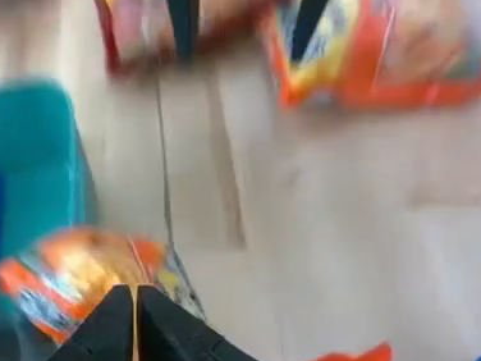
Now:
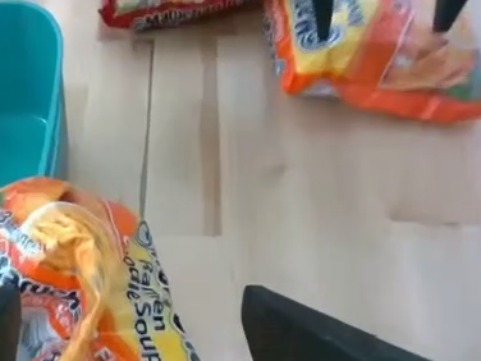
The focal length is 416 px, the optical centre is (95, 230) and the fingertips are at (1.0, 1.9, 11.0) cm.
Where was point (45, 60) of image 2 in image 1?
[61, 124]
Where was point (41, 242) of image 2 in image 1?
[77, 286]
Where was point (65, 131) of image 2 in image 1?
[89, 174]
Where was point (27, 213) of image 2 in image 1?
[61, 263]
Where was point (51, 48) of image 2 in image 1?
[65, 113]
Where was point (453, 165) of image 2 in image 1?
[467, 142]
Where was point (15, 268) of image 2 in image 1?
[60, 310]
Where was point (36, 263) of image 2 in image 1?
[76, 304]
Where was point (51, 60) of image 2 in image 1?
[66, 122]
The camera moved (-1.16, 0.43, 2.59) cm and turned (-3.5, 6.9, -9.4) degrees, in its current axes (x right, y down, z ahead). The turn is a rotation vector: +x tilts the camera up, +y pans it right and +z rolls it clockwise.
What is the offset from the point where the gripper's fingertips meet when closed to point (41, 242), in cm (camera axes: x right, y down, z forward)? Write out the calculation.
Match in image 1: (77, 286)
Lens distortion: small
Corrected for the turn = (77, 286) rotated by (3.5, -6.9, 9.4) degrees = (20, 253)
Parallax in x = 20 - 41 = -21 px
Pixels from centre = 20 - 95 = -75 px
Depth = (focal length * move right - pixels from centre * move ahead) / parallax = (416 * (-1.16) - (-75) * 2.59) / (-21) = (-482.56 - (-194.25)) / (-21) = -288.31 / (-21) = 13.7 cm
Right of the camera = (x - centre x) * depth / focal length = (41 - 95) * 13.7 / 416 = -1.8 cm
Down from the camera = (y - centre y) * depth / focal length = (242 - 230) * 13.7 / 416 = 0.4 cm
Offset = (right, down, depth) - fingertips = (-1.8, 0.4, 13.7) - (1.0, 1.9, 11.0) = (-2.8, -1.5, 2.7) cm
Would closing now pinch that exact spot? no
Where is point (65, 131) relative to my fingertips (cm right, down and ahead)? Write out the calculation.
Match in image 1: (89, 174)
Lens distortion: small
Corrected for the turn = (89, 174) rotated by (3.5, -6.9, 9.4) degrees = (50, 143)
Parallax in x = 50 - 65 = -15 px
Pixels from centre = 50 - 95 = -45 px
Depth = (focal length * move right - pixels from centre * move ahead) / parallax = (416 * (-1.16) - (-45) * 2.59) / (-15) = (-482.56 - (-116.55)) / (-15) = -366.01 / (-15) = 24.4 cm
Right of the camera = (x - centre x) * depth / focal length = (65 - 95) * 24.4 / 416 = -1.8 cm
Down from the camera = (y - centre y) * depth / focal length = (131 - 230) * 24.4 / 416 = -5.8 cm
Offset = (right, down, depth) - fingertips = (-1.8, -5.8, 24.4) - (1.0, 1.9, 11.0) = (-2.8, -7.7, 13.4) cm
Would closing now pinch that exact spot? no
